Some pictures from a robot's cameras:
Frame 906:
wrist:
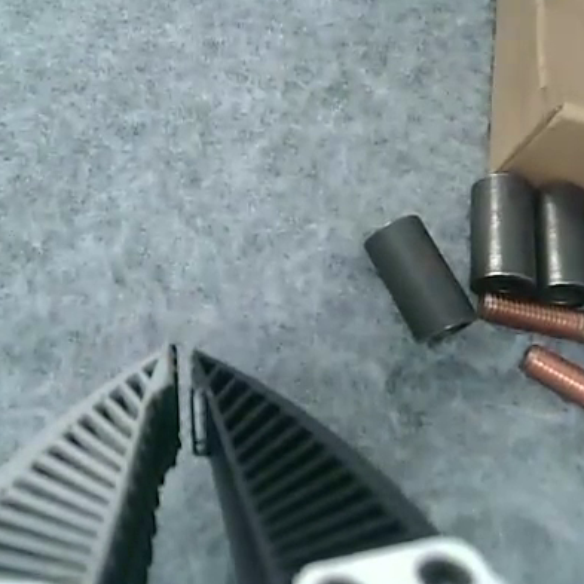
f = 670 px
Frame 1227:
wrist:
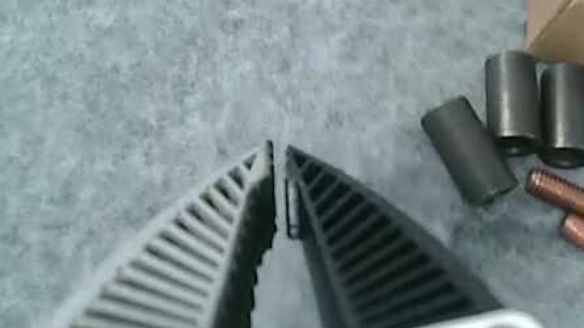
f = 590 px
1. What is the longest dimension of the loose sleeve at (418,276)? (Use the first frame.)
3.2 centimeters
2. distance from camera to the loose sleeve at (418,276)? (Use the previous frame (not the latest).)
17.1 centimeters
